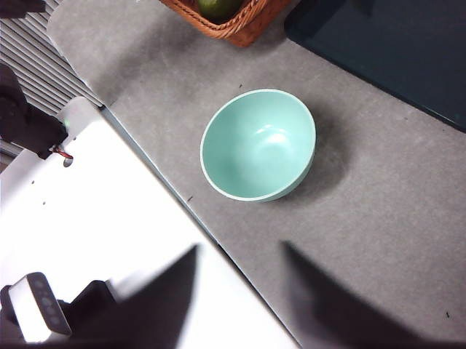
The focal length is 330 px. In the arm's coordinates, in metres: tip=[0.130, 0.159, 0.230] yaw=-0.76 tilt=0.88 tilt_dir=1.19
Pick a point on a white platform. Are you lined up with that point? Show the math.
White platform: at (110, 219)
Where the gripper would land if it went straight down: (332, 296)
Offset right in the picture ≈ -0.269 m
Offset up in the picture ≈ 0.097 m
Picture right, in the arm's axes = (cos(yaw), sin(yaw)) = (cos(-0.76), sin(-0.76)) = (0.725, -0.689)
Picture up, in the arm's axes = (-sin(yaw), cos(yaw)) = (0.689, 0.725)
Move = offset right × picture right + offset up × picture up = -0.269 × (0.725, -0.689) + 0.097 × (0.689, 0.725) = (-0.128, 0.256) m
Goal = tip + move = (0.130, 0.159) + (-0.128, 0.256) = (0.002, 0.415) m
Distance to move = √((-0.128)² + 0.256²) = 0.286 m
Lined up (within 0.02 m)? 0.286 ≥ 0.02, so no
